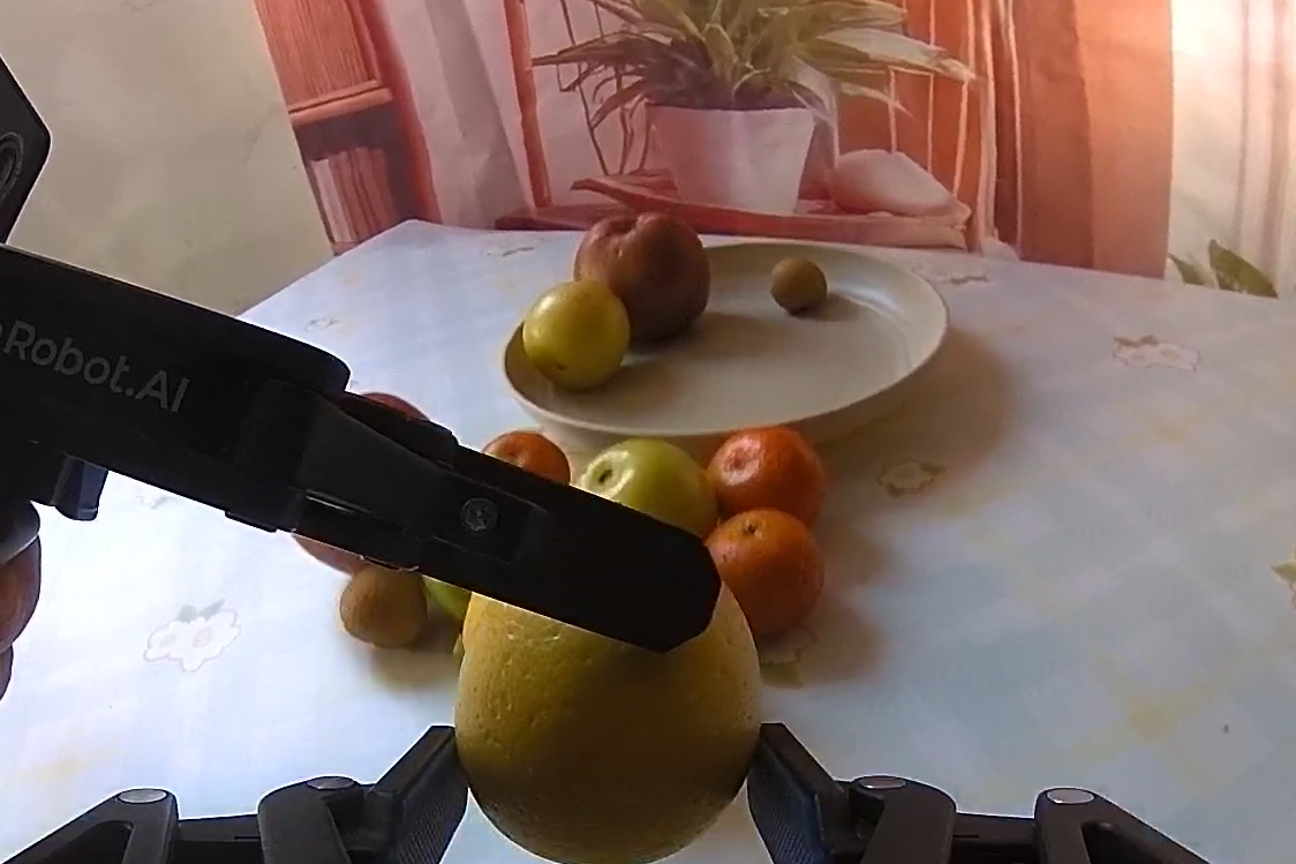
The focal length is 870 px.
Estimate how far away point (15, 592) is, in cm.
12.0
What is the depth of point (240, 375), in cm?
7.8
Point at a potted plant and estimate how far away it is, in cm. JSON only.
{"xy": [733, 49], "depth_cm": 54.8}
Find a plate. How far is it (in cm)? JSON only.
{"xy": [829, 370], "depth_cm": 35.5}
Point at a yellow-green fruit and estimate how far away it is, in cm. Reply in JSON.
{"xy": [598, 751], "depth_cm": 11.5}
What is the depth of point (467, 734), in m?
0.124
